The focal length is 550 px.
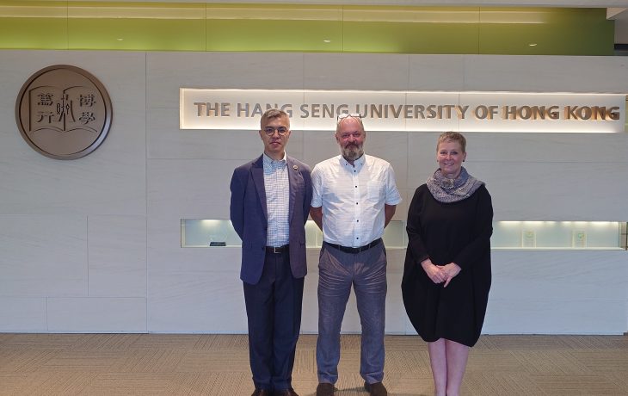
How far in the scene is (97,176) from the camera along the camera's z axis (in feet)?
15.9

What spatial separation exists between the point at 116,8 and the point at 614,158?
4640 millimetres

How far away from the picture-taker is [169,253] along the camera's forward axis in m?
4.88

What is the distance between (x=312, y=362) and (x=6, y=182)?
3073 millimetres

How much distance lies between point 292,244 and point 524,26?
10.6 ft

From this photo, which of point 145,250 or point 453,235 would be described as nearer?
point 453,235

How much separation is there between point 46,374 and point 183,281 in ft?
4.34

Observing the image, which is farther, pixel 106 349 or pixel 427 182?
pixel 106 349

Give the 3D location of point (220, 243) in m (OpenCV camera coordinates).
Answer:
(-0.84, 0.40, 4.94)

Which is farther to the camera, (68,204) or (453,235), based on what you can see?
(68,204)

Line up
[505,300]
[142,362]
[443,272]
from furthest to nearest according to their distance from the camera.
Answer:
1. [505,300]
2. [142,362]
3. [443,272]

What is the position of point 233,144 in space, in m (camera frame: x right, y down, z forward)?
(-0.71, -0.47, 4.84)

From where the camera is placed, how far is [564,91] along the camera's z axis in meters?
4.88

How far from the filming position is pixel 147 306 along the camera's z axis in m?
4.89

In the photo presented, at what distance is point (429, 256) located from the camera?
10.6 ft

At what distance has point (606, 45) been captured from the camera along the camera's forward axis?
5062mm

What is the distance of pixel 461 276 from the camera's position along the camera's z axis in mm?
3219

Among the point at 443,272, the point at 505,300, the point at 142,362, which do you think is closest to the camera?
the point at 443,272

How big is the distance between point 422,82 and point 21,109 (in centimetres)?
348

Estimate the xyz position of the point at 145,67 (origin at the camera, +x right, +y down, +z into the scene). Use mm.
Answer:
(-1460, -1131, 4789)

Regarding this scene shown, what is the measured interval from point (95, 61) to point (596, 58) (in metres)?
4.39

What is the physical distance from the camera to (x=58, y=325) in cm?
488

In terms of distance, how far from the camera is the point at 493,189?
4902 mm
